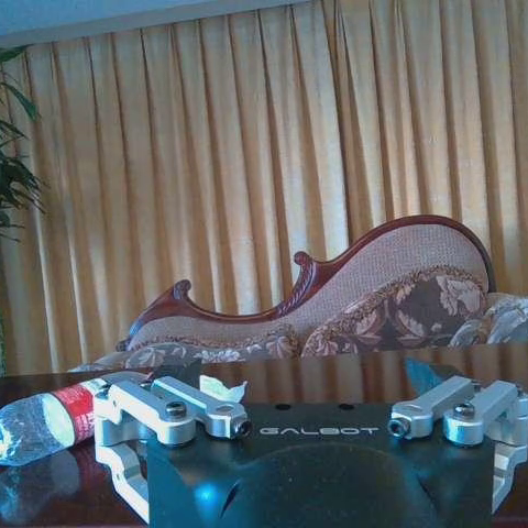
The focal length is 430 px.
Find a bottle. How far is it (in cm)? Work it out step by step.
Position in the image: (42, 424)
Opposite edges: (57, 390), (78, 442)
Size in pixels = sqrt((78 - 57)^2 + (442 - 390)^2) = 56 px
Actual size: about 6.1 cm
Distance = focal length * actual size / size in pixels = 430 * 6.1 / 56 = 46.8 cm
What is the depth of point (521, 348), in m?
0.680
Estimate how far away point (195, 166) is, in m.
2.500
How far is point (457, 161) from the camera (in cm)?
238.8
